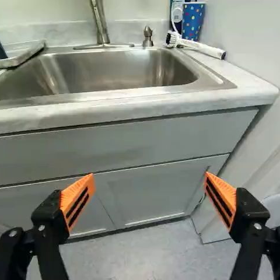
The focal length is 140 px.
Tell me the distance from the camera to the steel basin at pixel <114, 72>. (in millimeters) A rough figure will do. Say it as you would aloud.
six hundred fifty-four millimetres
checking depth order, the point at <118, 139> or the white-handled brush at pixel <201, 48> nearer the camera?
the point at <118, 139>
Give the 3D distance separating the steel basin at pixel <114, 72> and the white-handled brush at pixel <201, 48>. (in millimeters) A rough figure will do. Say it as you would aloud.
three hundred seventy-three millimetres
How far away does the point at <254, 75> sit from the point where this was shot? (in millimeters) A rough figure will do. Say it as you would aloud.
three hundred sixty-eight millimetres
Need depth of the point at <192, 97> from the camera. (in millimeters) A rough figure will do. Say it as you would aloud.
two hundred eighty-four millimetres
